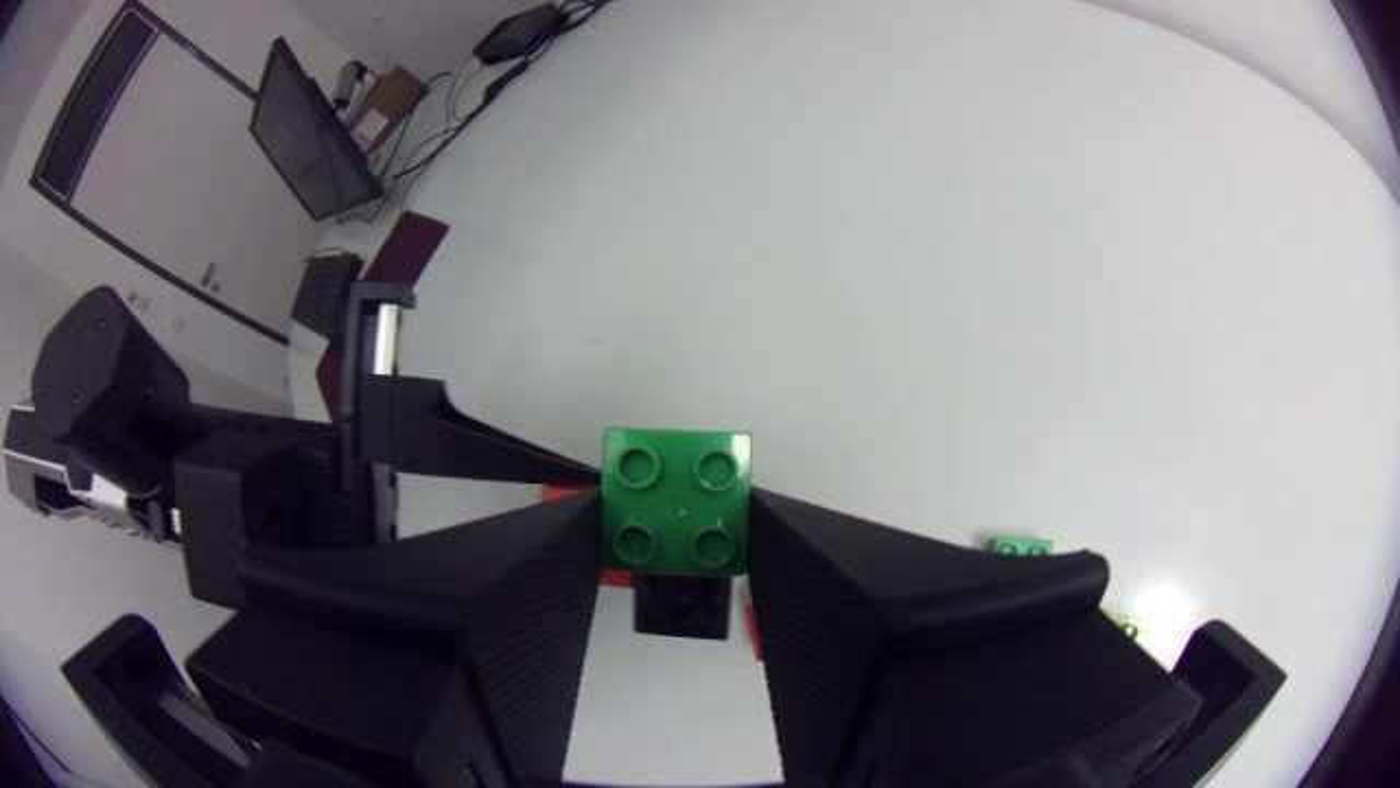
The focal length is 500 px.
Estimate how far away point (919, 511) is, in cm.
23.4
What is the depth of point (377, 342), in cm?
15.4
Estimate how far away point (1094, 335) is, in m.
0.212
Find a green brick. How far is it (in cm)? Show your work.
Pixel: (679, 471)
Edges: (672, 572), (677, 432)
Span in pixels = sqrt((677 - 672)^2 + (572 - 432)^2) = 140 px
True span ≈ 3.0 cm
Depth = focal length * true span / span in pixels = 500 * 3.0 / 140 = 10.7 cm
